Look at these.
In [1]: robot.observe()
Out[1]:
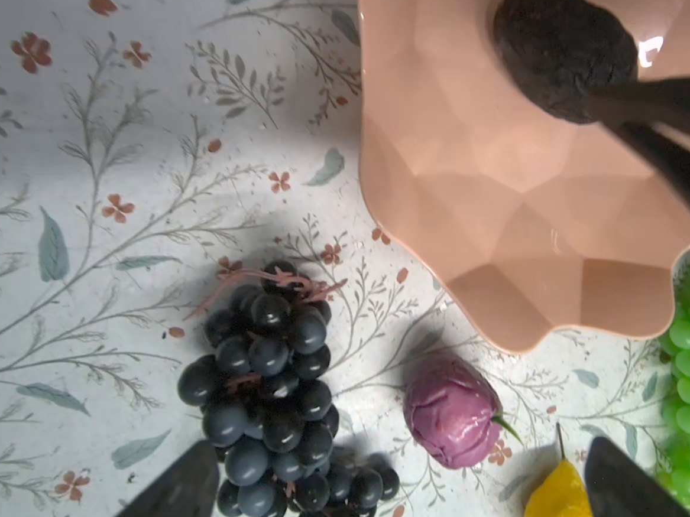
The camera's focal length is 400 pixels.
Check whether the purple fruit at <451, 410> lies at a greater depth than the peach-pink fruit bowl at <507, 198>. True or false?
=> False
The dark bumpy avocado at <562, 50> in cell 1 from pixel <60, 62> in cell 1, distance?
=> 258mm
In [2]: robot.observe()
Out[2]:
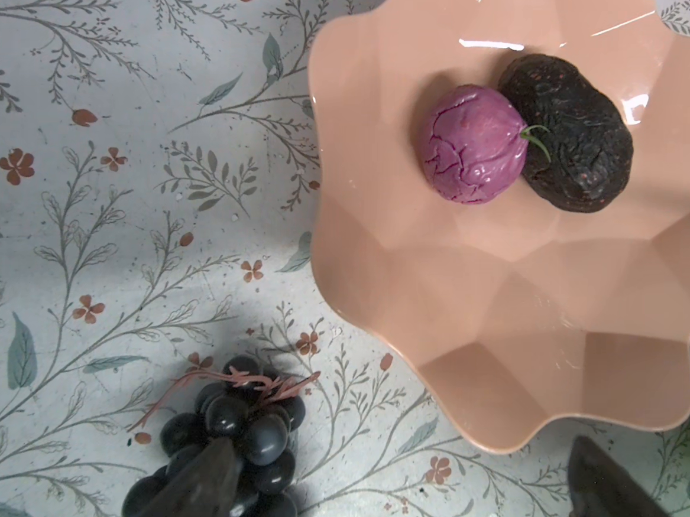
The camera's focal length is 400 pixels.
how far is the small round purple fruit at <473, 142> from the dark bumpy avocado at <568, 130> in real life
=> 53mm
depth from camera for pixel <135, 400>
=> 231mm
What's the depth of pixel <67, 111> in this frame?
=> 234mm
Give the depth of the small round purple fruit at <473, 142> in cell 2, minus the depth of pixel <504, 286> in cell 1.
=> -36mm
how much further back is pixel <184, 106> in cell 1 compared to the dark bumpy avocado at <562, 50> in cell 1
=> 31mm
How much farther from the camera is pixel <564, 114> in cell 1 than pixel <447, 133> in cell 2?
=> 30mm
